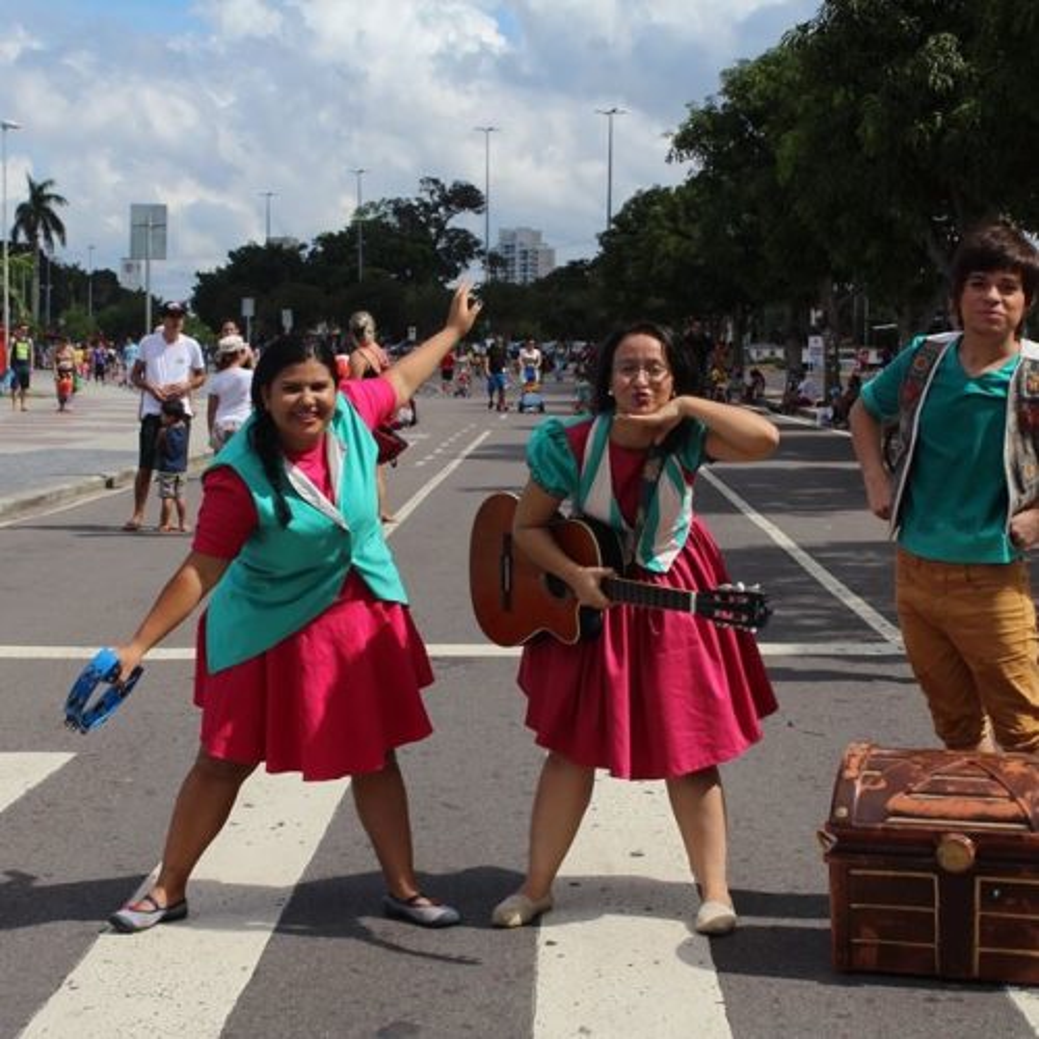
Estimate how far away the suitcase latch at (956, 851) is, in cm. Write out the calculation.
Edge pixels: (935, 853), (976, 853)
True size: about 9.1 cm
Size in the image = 976 - 935 = 41 px
Focal length: about 1780 px
Depth = focal length * true size / size in the image = 1780 * 9.1 / 41 = 395.1 cm
